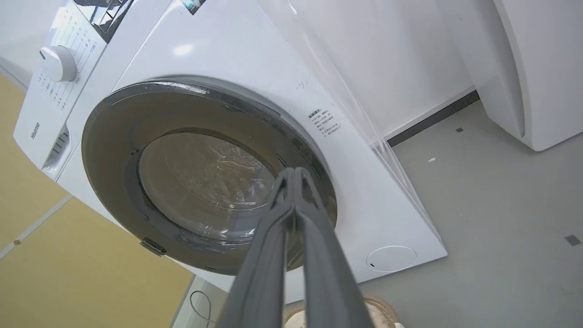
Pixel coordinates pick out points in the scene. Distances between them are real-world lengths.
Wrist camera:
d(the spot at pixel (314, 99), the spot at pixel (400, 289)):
0.525 meters.
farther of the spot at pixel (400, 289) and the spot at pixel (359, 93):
The spot at pixel (359, 93).
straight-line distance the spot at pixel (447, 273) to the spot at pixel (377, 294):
0.178 meters.
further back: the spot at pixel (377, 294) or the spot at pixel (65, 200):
The spot at pixel (65, 200).
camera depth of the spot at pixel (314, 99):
0.324 meters.
